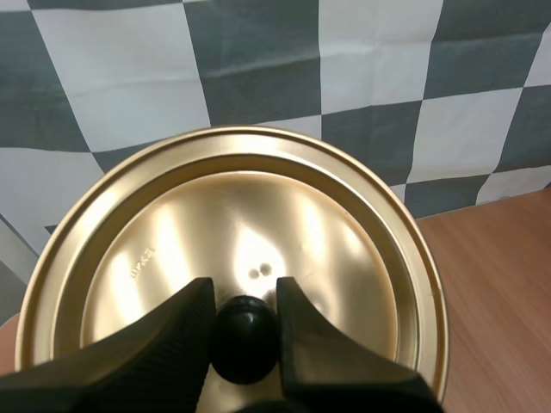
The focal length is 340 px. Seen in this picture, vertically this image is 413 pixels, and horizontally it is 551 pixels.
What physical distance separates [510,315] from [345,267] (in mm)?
504

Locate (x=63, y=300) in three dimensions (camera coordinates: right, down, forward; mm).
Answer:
(-88, 38, 134)

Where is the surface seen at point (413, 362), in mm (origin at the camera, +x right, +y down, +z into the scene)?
(57, 67, 142)

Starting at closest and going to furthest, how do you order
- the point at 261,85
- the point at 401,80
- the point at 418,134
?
1. the point at 261,85
2. the point at 401,80
3. the point at 418,134

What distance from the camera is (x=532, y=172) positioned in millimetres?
590

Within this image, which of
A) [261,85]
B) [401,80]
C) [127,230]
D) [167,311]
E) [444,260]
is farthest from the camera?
[444,260]

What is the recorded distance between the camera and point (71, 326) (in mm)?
137

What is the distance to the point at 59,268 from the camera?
0.136 meters

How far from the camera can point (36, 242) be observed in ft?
1.787

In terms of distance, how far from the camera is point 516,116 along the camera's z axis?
519mm

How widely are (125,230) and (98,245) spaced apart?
13 mm

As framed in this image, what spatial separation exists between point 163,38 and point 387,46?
0.934ft

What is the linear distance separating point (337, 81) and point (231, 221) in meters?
0.366

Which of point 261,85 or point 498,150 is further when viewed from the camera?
point 498,150

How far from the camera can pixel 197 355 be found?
103mm

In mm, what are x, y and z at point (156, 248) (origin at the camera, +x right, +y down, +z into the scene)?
(-56, 19, 149)

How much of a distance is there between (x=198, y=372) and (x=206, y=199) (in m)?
0.076

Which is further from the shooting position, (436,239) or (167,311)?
(436,239)

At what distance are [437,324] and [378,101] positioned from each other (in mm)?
403

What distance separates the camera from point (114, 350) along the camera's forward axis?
0.069 meters

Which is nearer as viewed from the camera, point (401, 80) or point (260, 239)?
point (260, 239)

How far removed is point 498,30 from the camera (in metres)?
0.439

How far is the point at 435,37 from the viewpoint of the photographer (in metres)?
0.439
